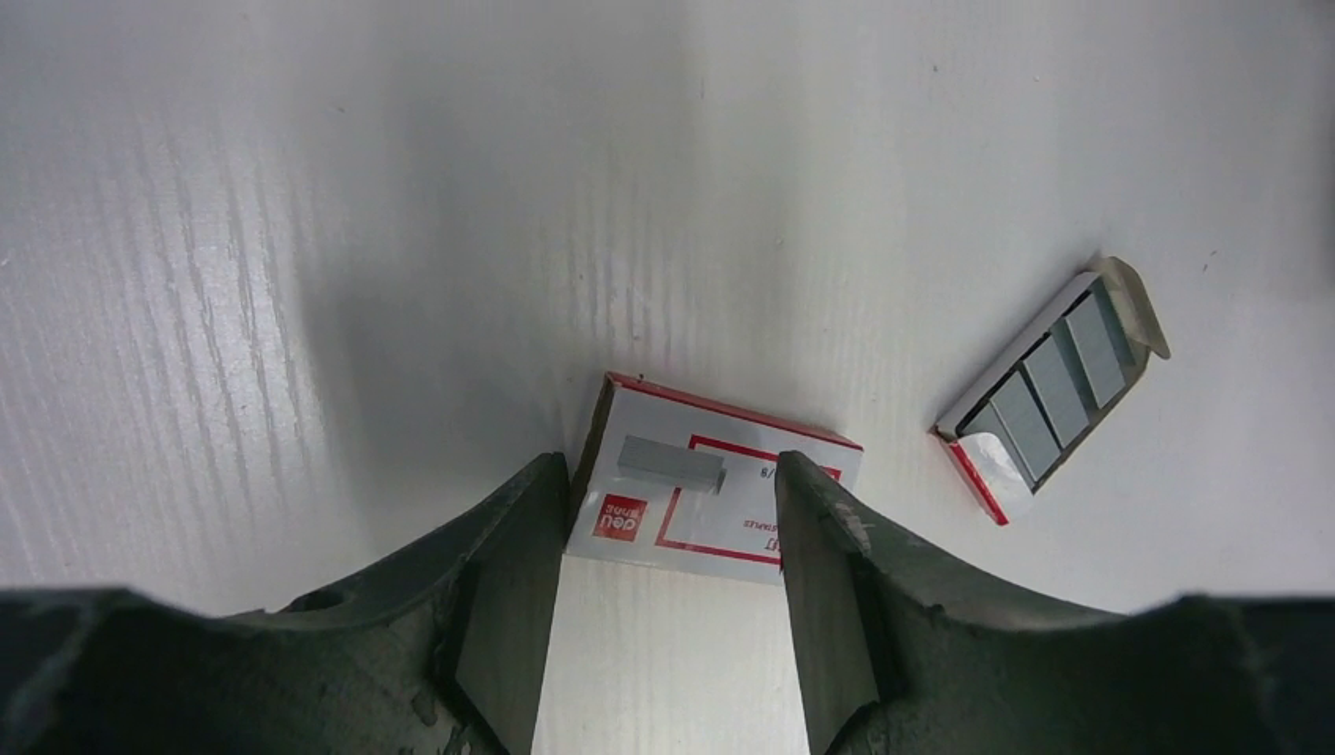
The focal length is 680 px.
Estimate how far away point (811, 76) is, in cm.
15.4
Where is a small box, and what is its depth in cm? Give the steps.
Position in the image: (674, 478)
Edges: (689, 572), (735, 406)
Size in the image = √((735 - 689)² + (572 - 406)²) = 172 px
True size ≈ 4.1 cm
Distance = focal length · true size / size in the image = 680 · 4.1 / 172 = 16.2 cm
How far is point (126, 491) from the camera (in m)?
0.12
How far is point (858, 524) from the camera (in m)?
0.10
